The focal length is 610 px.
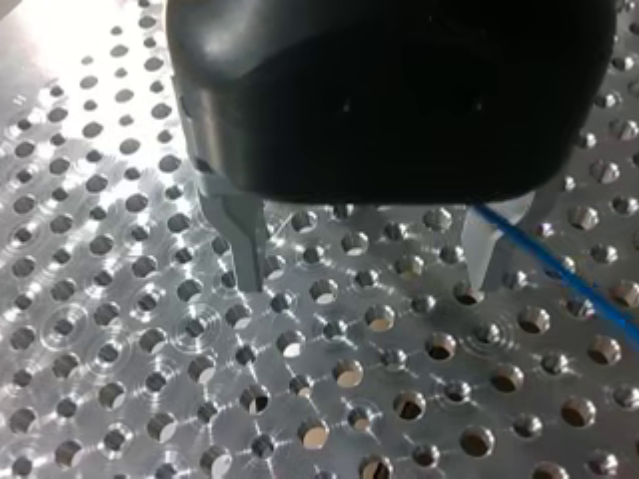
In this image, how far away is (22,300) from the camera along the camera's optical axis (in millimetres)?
208

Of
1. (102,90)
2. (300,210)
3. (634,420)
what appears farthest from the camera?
(102,90)

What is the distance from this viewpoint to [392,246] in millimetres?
197

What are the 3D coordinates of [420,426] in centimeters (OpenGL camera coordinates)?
(2.8, -5.2, -16.7)

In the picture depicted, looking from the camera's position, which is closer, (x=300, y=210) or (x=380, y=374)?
(x=380, y=374)

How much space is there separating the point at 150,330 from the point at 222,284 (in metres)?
0.027

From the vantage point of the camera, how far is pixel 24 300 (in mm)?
208

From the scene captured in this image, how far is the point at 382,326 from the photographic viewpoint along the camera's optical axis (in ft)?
0.615

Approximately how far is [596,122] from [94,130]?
18.8 centimetres

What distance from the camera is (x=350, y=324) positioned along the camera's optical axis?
7.31 inches

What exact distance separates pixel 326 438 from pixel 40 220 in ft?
0.441

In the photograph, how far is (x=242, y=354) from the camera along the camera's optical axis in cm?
18.6

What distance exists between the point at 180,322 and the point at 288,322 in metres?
0.036

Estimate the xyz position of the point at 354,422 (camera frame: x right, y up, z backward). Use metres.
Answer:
(0.010, -0.052, -0.172)

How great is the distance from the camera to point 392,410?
170mm

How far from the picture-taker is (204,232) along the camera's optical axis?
212 mm

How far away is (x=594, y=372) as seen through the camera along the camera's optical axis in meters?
0.168

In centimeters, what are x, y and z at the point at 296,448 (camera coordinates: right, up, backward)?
(-0.6, -5.9, -16.9)

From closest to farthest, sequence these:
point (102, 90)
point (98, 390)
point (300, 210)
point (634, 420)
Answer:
point (634, 420) → point (98, 390) → point (300, 210) → point (102, 90)

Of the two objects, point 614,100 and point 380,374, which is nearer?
point 380,374

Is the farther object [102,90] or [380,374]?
[102,90]

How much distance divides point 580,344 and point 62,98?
0.721ft
